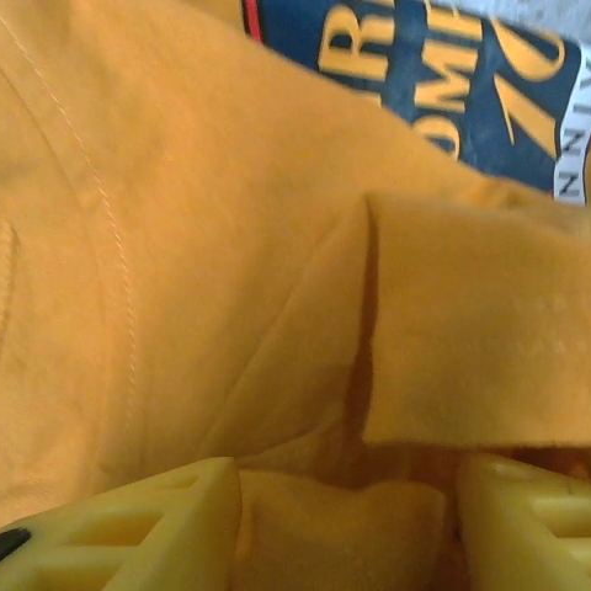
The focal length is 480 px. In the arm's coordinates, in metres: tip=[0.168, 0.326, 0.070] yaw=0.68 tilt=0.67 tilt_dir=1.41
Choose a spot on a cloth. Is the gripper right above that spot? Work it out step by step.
Cloth: at (214, 257)
Going straight down, the gripper lands at: (279, 432)
Offset right in the picture ≈ -0.015 m
Offset up in the picture ≈ 0.045 m
Picture right, in the arm's axes = (cos(yaw), sin(yaw)) = (cos(0.68), sin(0.68)) = (0.778, 0.629)
Picture up, in the arm's axes = (-sin(yaw), cos(yaw)) = (-0.629, 0.778)
Move = offset right × picture right + offset up × picture up = -0.015 × (0.778, 0.629) + 0.045 × (-0.629, 0.778) = (-0.040, 0.026) m
Target = tip + move = (0.168, 0.326) + (-0.040, 0.026) = (0.128, 0.352) m
Length of the move = √((-0.040)² + 0.026²) = 0.048 m
Lined up (within 0.02 m)? 0.048 ≥ 0.02, so no
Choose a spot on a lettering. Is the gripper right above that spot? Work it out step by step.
Lettering: at (445, 95)
Going straight down, the gripper lands at: (279, 432)
Offset right in the picture ≈ 0.062 m
Offset up in the picture ≈ 0.099 m
Picture right, in the arm's axes = (cos(yaw), sin(yaw)) = (cos(0.68), sin(0.68)) = (0.778, 0.629)
Picture up, in the arm's axes = (-sin(yaw), cos(yaw)) = (-0.629, 0.778)
Move = offset right × picture right + offset up × picture up = 0.062 × (0.778, 0.629) + 0.099 × (-0.629, 0.778) = (-0.014, 0.116) m
Target = tip + move = (0.168, 0.326) + (-0.014, 0.116) = (0.154, 0.442) m
Length of the move = √((-0.014)² + 0.116²) = 0.117 m
Lined up (within 0.02 m)? 0.117 ≥ 0.02, so no
